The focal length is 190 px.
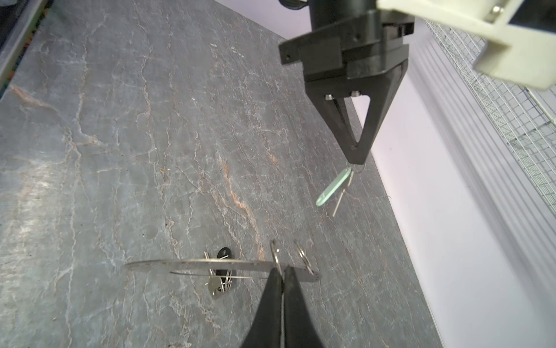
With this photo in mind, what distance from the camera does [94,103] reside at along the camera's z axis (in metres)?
0.260

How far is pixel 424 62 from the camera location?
1.753 ft

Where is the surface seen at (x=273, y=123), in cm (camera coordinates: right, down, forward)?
(-1.3, -9.4, 42.9)

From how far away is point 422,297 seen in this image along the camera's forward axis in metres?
0.450

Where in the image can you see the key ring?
(216, 286)

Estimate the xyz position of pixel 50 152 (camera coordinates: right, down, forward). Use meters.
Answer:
(-0.256, -0.017, 0.217)

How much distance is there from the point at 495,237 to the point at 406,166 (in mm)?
218

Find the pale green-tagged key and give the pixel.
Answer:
(333,187)

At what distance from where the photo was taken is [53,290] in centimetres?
18.0

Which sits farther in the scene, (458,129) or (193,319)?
(458,129)

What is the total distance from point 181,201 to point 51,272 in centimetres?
12.6

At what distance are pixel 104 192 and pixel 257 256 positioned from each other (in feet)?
0.683

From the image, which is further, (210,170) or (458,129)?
(458,129)

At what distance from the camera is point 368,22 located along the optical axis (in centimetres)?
9.1

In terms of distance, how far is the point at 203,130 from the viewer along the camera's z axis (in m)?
0.330

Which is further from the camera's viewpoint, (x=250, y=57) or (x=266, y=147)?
(x=250, y=57)

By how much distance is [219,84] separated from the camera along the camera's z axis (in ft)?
1.289

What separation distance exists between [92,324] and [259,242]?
189 millimetres

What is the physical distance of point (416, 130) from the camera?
52.8cm
